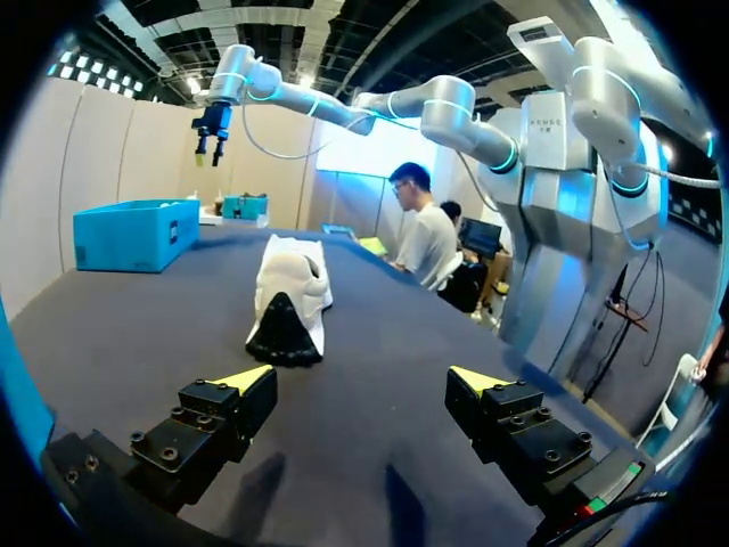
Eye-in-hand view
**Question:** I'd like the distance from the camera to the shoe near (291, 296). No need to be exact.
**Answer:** 0.23 m.

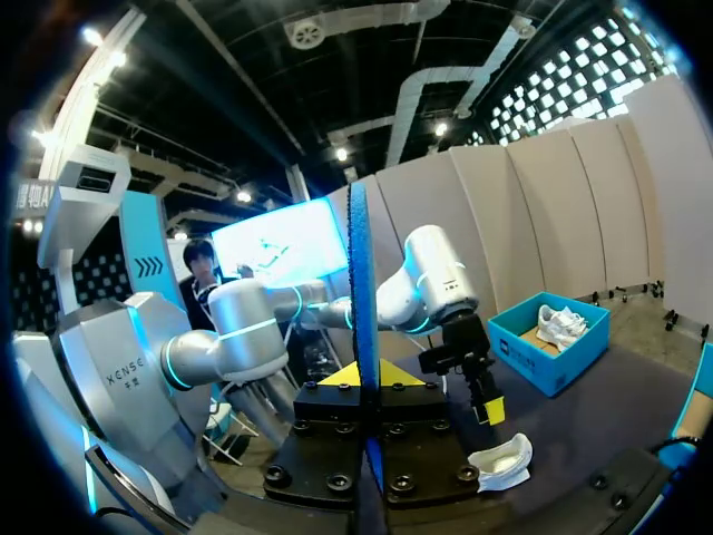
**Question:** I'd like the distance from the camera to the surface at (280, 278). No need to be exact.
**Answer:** 1.78 m.

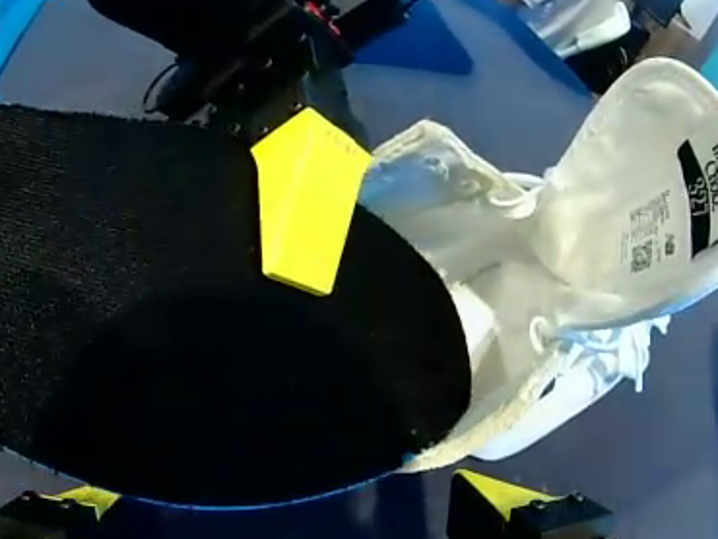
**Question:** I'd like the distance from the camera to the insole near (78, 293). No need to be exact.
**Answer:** 0.05 m.

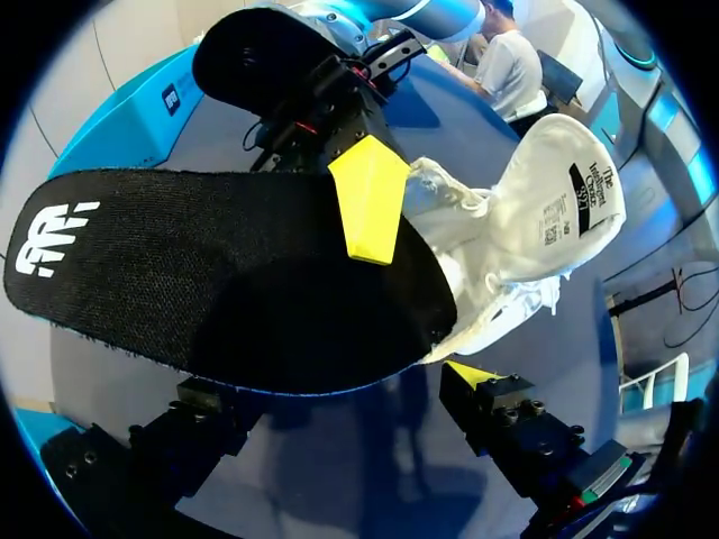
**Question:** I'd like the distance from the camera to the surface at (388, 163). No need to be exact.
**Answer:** 0.07 m.

